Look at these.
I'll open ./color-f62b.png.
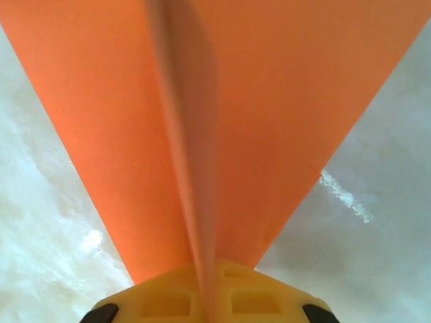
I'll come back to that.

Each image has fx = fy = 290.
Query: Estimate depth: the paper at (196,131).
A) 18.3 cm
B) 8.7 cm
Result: B)
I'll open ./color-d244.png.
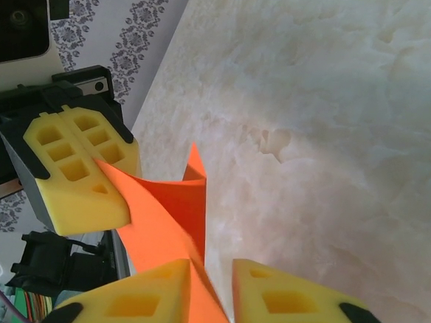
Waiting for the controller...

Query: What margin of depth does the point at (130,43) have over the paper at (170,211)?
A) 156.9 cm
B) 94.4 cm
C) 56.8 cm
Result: C)
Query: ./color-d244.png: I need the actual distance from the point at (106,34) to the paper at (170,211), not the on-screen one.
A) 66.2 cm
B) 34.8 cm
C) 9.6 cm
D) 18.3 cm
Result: A)
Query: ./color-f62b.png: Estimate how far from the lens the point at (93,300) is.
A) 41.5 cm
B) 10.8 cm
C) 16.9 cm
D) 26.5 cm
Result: B)
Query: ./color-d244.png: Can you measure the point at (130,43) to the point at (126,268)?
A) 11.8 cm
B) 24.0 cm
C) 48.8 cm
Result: C)
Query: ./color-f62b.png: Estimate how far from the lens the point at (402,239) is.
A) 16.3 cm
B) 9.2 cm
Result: B)
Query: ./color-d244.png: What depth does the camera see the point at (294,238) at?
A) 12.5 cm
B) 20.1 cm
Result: B)
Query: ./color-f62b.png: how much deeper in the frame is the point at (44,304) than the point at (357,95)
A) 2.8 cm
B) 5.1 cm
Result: A)
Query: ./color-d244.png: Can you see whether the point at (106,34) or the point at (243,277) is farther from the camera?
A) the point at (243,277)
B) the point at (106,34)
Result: B)
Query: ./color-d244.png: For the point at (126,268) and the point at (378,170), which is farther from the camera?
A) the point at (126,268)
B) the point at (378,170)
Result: A)
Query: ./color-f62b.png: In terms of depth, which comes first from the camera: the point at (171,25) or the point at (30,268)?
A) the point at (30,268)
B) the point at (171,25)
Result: B)
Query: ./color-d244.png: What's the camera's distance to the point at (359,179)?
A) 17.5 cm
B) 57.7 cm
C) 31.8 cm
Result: A)
